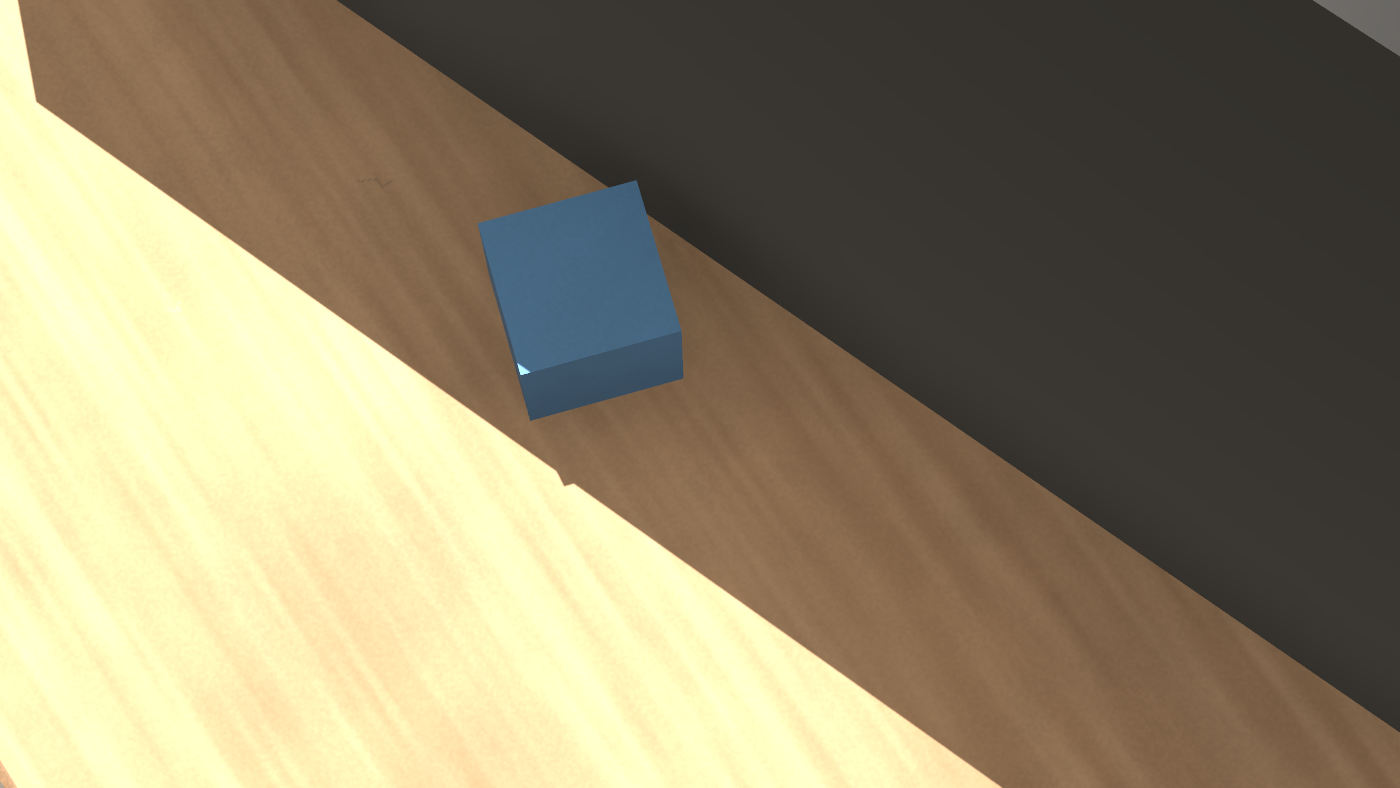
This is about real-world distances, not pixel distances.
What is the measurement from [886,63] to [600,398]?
137mm

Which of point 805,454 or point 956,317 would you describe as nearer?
point 956,317

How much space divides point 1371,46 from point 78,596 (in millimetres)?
281

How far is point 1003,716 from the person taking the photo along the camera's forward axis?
535 mm

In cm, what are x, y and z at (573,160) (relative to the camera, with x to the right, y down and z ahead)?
(-2.2, -4.1, 56.1)

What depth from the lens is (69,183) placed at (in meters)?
0.562

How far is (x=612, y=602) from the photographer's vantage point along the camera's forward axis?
1.773 feet

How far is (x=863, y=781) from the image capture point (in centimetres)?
53.2

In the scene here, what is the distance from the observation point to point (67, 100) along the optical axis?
0.567 m

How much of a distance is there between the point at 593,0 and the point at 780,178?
41mm

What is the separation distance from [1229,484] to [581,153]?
0.136m

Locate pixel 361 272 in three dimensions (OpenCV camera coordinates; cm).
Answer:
(-5.9, -2.1, 55.7)

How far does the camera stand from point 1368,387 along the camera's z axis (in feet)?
1.357

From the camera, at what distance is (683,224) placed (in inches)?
21.69

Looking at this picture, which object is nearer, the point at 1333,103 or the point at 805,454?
the point at 1333,103

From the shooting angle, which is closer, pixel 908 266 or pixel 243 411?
pixel 908 266

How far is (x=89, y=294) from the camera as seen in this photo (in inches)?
21.91

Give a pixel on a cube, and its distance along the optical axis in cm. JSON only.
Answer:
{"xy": [583, 300], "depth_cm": 52.7}
